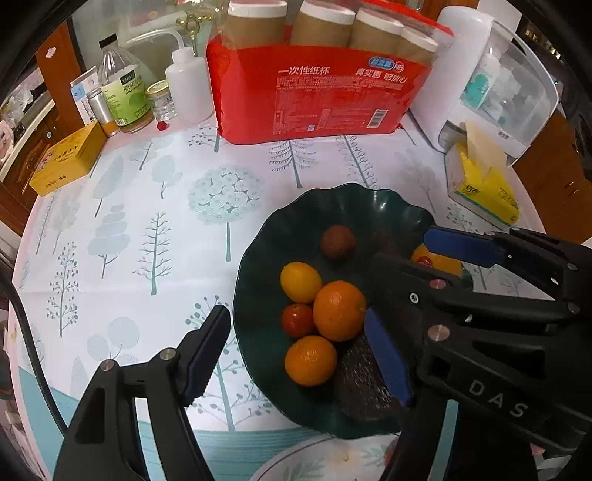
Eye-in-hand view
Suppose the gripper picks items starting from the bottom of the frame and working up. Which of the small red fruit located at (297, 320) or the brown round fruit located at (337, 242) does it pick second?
The brown round fruit.
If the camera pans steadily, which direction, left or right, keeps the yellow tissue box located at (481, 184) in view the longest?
Right.
